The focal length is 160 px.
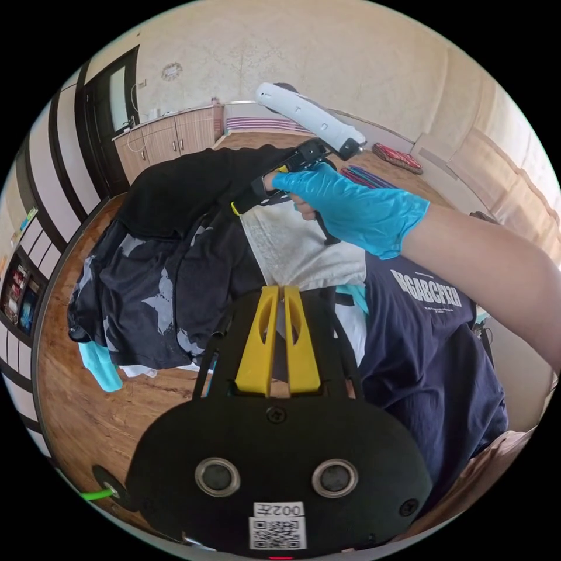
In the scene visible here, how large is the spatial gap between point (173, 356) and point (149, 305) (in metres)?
0.080

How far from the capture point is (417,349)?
0.221 metres

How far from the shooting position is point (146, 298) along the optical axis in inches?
7.22

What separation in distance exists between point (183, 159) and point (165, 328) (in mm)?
530

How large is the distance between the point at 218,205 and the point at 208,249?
0.141m

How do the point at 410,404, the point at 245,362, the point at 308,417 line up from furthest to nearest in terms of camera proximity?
the point at 410,404 → the point at 245,362 → the point at 308,417

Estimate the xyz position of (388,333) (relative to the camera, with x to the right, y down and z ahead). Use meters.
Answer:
(0.160, 0.074, 0.216)

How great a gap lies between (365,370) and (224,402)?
9.34 inches

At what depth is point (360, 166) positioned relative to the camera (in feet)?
2.994

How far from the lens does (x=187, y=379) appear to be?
66.3 cm

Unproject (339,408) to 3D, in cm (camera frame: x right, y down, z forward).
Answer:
(2.0, 4.3, 4.6)

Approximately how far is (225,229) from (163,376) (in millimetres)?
868

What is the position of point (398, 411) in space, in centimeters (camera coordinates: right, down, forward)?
(19.1, 20.8, 18.2)

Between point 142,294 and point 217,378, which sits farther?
point 142,294

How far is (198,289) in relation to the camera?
0.188 m

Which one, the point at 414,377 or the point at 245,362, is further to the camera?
the point at 414,377

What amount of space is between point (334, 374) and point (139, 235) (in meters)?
0.370

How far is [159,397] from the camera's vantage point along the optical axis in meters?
0.579

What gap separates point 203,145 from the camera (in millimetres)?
1106

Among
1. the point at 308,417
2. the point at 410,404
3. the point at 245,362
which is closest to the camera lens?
the point at 308,417

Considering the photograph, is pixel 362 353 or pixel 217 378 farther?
pixel 362 353

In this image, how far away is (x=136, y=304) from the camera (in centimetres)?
18.4

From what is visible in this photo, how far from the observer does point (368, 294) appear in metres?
0.231
